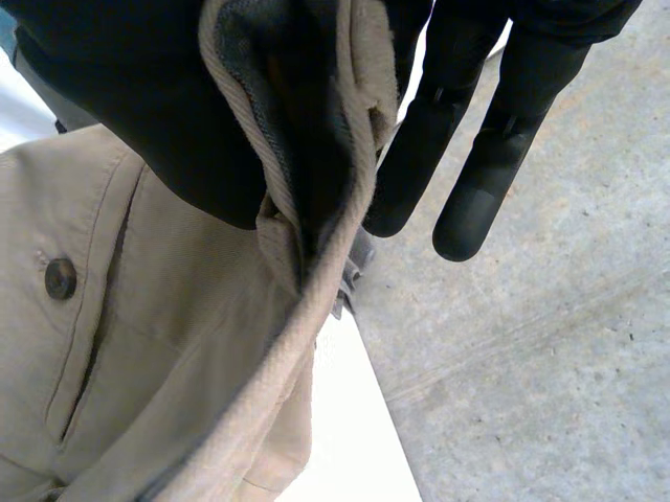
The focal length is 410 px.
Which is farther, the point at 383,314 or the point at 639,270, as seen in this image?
the point at 383,314

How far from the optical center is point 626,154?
718 mm

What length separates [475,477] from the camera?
0.682 meters

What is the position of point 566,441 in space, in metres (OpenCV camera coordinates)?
(0.364, 0.301, 0.631)

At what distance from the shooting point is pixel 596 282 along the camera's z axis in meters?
0.680

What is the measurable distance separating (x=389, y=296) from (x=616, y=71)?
613mm

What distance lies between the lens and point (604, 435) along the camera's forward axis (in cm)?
60.9

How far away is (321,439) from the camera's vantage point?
22.10 inches

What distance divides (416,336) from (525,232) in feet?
0.940

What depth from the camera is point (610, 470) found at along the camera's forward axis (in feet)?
1.944

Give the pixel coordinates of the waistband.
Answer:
(315, 209)

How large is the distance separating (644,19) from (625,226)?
0.421m

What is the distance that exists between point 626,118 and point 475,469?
67.3 centimetres

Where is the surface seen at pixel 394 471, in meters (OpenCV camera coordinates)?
(0.105, 0.374, 0.684)

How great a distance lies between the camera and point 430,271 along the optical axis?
2.784ft

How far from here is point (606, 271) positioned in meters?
0.677

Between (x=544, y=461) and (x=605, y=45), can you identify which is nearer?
(x=544, y=461)

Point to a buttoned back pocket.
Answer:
(59,278)
